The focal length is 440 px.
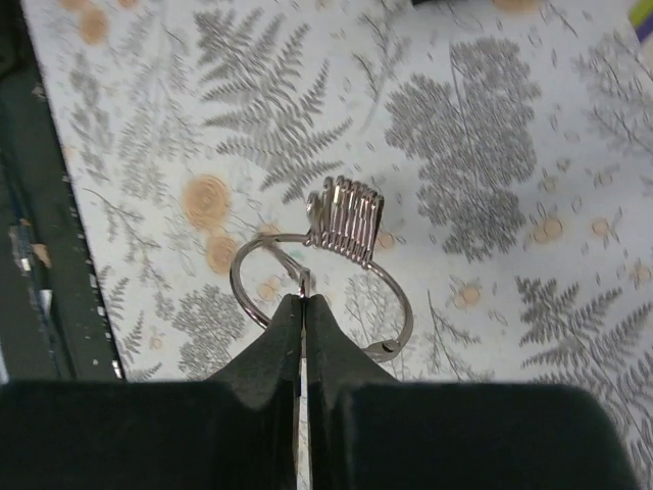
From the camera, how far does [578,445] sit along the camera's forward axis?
1.24 inches

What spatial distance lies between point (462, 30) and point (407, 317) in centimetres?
17.9

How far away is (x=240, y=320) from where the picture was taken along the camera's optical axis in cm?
31.5

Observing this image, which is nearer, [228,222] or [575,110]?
[575,110]

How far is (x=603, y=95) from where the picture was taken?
25.1cm

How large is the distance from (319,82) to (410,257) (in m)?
0.13

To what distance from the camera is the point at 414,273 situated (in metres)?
0.28

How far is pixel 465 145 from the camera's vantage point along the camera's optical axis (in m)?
0.27

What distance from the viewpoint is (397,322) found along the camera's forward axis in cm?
28.5

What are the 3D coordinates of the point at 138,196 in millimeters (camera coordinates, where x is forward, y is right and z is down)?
(336, -146, -38)

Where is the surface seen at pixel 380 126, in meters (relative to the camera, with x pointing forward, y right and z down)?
(0.285, 0.034, -0.076)

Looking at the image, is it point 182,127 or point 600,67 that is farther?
point 182,127

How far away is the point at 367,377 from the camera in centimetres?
8.0

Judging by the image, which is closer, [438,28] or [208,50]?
[438,28]

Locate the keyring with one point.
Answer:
(322, 289)

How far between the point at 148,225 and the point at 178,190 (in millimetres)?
37

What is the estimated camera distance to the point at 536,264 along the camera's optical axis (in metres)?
0.26

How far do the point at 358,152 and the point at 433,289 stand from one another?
0.10 m
